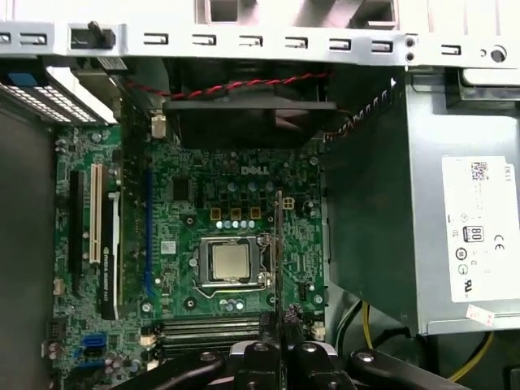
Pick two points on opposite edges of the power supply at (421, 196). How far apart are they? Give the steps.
Actual span: about 13.8 cm
Endpoints: (420, 76), (423, 333)
Span in pixels = sqrt((423 - 420)^2 + (333 - 76)^2) = 257 px
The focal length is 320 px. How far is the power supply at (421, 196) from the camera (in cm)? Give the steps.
Distance from the camera = focal length * actual span / span in pixels = 320 * 13.8 / 257 = 17.2 cm
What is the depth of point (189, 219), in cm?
29.8
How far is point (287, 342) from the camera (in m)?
0.12
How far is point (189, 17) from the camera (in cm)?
32.5
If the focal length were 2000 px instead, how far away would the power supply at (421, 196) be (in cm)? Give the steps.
Distance from the camera = focal length * actual span / span in pixels = 2000 * 13.8 / 257 = 107.4 cm
